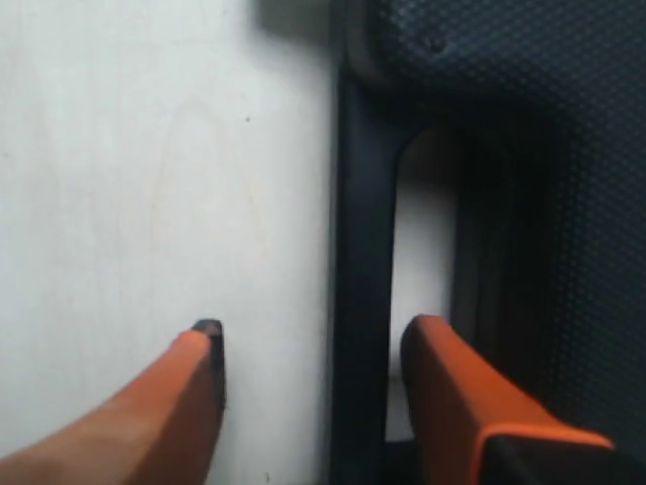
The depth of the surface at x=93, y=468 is 6.1 centimeters.
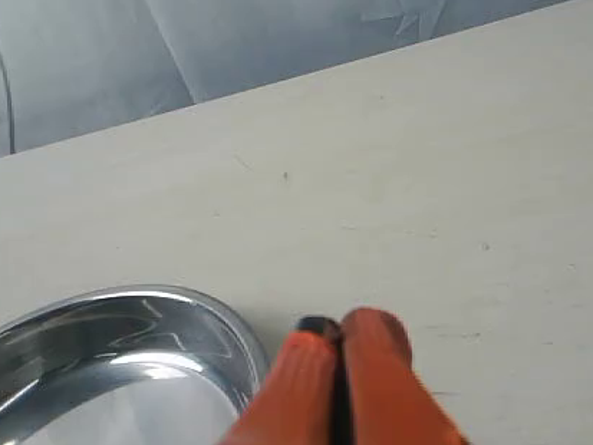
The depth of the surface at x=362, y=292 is 39.8 centimeters.
